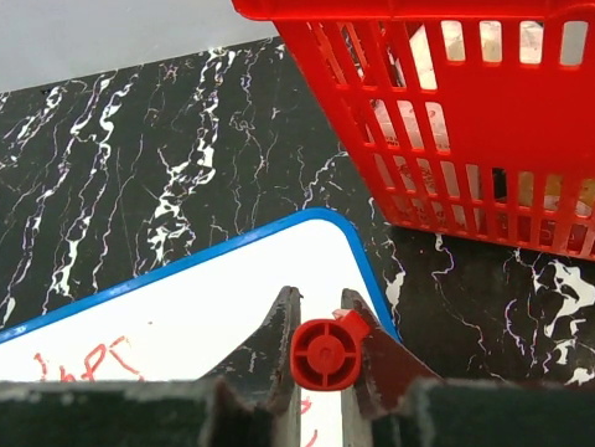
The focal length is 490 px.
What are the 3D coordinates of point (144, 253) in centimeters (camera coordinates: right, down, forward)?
(-14.3, 2.9, 46.5)

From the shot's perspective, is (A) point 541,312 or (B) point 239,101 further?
(B) point 239,101

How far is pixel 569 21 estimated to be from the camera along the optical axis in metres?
0.175

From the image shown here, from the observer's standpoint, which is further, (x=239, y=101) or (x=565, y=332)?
(x=239, y=101)

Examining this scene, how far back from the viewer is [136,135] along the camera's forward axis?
56.8 cm

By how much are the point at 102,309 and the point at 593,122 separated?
251 mm

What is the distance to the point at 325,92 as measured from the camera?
10.37 inches

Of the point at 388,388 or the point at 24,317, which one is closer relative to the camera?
the point at 388,388

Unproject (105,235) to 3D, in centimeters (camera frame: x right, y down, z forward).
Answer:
(-18.9, 1.2, 49.5)

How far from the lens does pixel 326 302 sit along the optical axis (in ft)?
0.777

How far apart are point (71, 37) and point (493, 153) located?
0.572 m

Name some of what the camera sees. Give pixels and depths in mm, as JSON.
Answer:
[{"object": "red marker", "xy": [326, 353], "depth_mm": 95}]

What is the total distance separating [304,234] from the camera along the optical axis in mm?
237

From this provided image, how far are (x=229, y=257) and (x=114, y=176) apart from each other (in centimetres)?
34.7

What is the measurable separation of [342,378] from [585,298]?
29.6 cm

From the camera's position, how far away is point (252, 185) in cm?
47.1

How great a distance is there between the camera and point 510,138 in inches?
9.45

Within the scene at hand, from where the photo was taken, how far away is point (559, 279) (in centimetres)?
32.9
